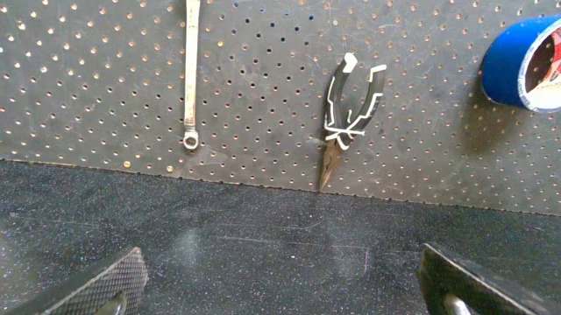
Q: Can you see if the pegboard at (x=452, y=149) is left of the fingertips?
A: no
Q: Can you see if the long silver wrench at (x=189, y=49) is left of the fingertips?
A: yes
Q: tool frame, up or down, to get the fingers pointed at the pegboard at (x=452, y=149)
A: down
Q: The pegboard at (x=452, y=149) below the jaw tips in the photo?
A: no
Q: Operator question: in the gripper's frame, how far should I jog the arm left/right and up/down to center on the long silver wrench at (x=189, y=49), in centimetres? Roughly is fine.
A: 10 to the left, 4 up
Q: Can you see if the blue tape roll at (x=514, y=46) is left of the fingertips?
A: no
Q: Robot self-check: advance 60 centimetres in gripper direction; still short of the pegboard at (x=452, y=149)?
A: no
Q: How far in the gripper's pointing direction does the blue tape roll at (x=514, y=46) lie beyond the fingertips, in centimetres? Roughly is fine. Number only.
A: 26
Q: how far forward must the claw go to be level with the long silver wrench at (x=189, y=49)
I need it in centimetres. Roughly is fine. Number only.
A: 24
